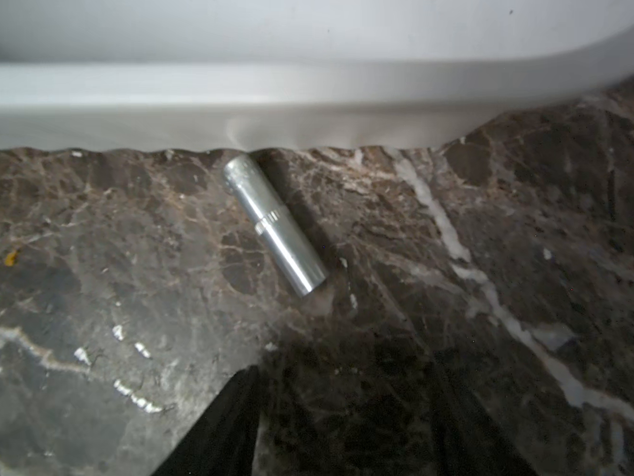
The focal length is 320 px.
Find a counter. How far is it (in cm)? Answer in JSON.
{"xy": [36, 251], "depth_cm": 10.7}
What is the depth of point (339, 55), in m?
0.11
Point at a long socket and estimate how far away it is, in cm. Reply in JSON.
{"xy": [275, 226], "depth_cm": 10.1}
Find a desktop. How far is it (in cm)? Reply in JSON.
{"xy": [85, 276], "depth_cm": 10.7}
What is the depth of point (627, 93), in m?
0.12
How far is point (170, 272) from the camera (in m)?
0.11
